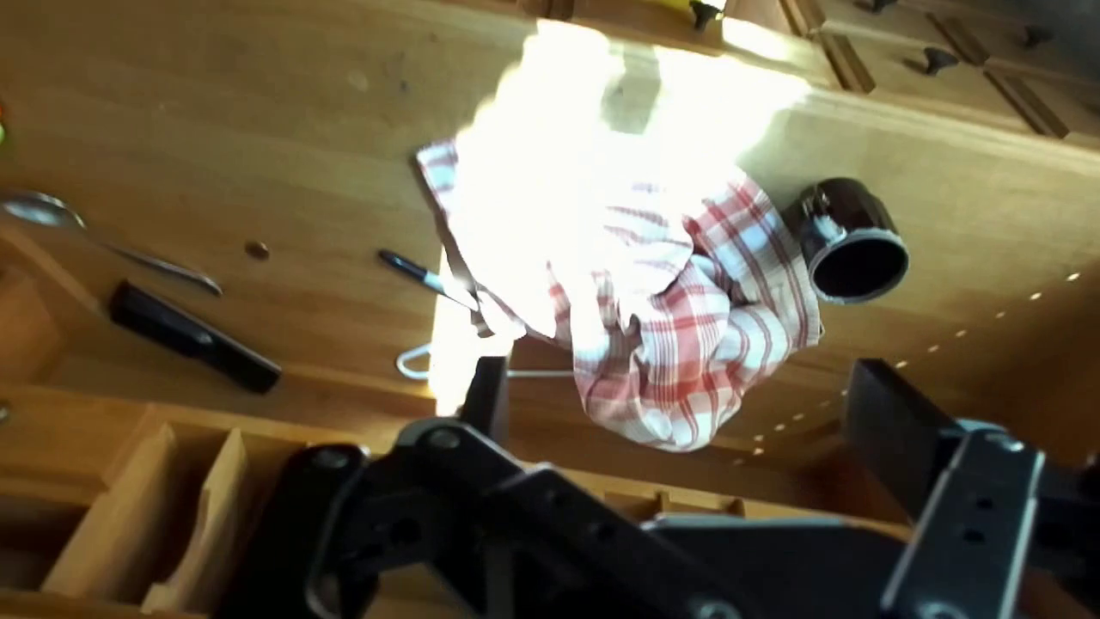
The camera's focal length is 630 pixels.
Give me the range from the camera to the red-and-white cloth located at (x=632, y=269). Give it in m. 0.548
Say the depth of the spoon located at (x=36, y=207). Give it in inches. 24.2
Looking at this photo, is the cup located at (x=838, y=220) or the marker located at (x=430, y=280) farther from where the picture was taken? marker
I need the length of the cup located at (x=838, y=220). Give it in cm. 10.4
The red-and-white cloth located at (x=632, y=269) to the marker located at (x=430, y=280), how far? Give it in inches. 8.7
